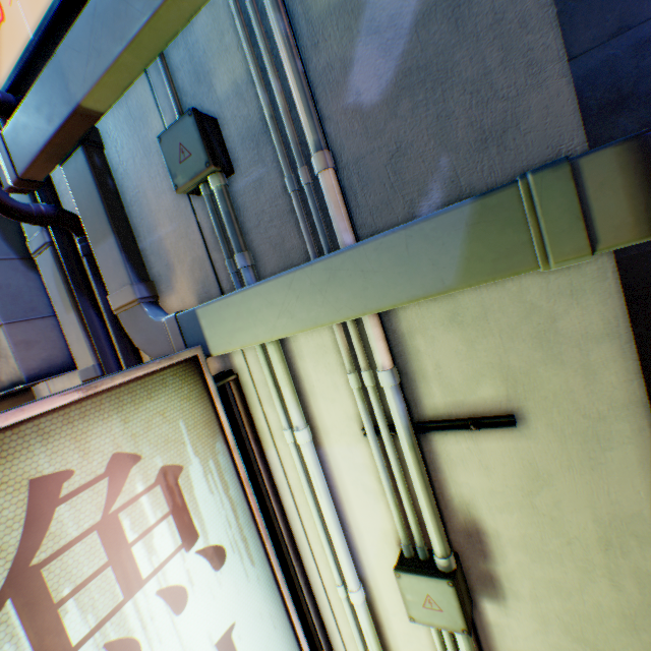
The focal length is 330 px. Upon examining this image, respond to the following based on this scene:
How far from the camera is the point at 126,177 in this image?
2160 mm

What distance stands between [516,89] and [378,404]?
1369 millimetres

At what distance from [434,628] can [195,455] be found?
1576mm

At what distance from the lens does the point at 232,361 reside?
2.09 m

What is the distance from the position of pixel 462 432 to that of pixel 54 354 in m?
3.12

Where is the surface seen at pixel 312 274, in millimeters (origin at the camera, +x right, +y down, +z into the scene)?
(-56, -227, 1438)

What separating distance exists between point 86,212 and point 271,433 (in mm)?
1844

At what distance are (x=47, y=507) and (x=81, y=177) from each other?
188cm

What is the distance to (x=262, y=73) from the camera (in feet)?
5.14

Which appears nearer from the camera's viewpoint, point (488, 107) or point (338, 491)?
point (488, 107)

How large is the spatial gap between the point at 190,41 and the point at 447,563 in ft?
9.63

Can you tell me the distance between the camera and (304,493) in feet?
6.75

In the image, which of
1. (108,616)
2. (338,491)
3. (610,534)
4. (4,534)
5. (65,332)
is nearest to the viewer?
(4,534)

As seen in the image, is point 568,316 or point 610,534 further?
point 610,534

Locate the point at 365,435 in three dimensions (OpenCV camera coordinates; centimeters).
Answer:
(21, 58, 171)

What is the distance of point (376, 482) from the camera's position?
179cm

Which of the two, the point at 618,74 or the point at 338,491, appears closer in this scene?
the point at 338,491

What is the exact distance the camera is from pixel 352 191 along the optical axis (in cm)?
150

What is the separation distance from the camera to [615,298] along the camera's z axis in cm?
115

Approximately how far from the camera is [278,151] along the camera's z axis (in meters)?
1.54

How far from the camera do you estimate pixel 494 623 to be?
5.42ft

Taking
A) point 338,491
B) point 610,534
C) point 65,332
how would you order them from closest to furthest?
point 610,534, point 338,491, point 65,332

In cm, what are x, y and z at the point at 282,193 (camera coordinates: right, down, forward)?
(-22, -67, 166)
